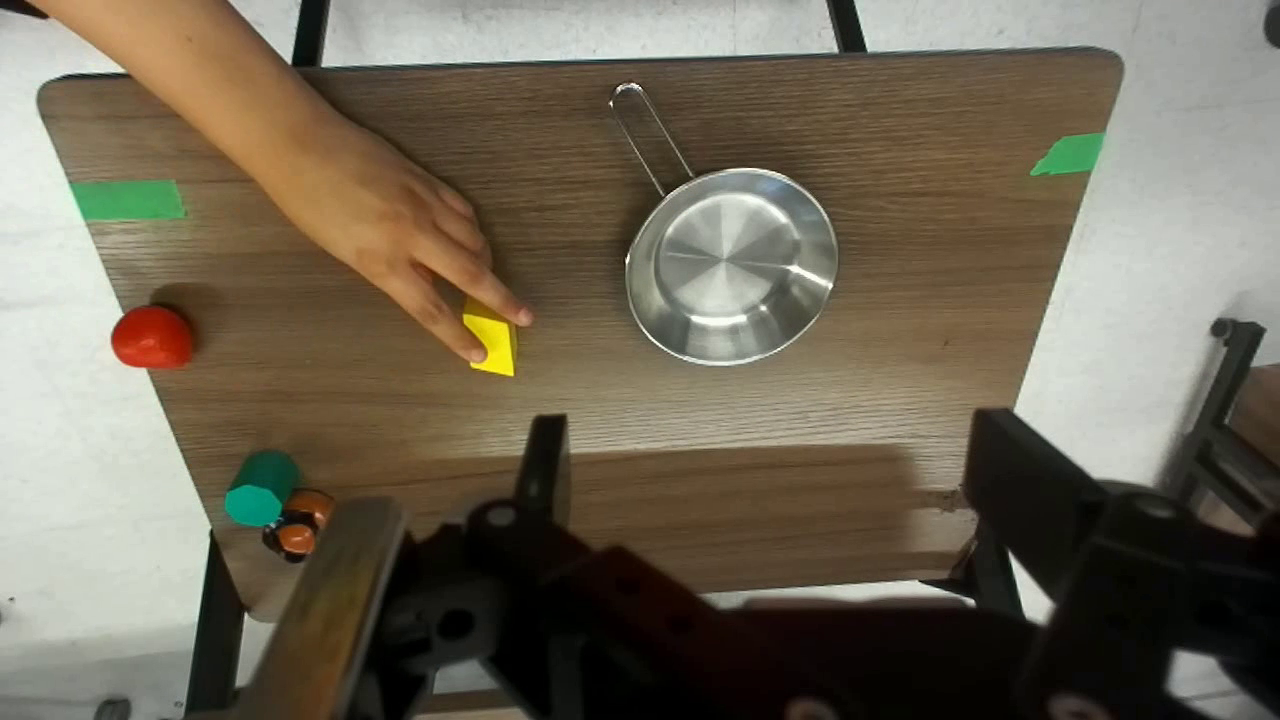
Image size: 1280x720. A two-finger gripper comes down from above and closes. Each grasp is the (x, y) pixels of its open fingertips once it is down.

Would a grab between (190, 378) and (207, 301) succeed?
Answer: No

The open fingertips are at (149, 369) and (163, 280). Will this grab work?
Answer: Yes

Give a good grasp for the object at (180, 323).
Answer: [[119, 294], [209, 364]]

